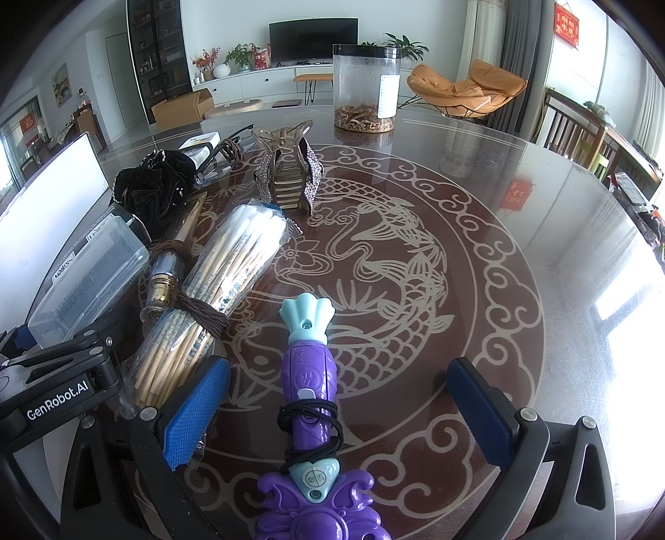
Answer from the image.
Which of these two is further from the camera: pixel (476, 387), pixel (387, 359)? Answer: pixel (387, 359)
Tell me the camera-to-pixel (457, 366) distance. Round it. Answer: approximately 10 cm
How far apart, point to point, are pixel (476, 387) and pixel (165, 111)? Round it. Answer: approximately 307 cm
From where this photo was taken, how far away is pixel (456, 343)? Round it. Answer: approximately 12 cm
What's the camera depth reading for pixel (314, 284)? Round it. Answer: approximately 14 cm
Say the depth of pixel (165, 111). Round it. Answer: approximately 173 cm
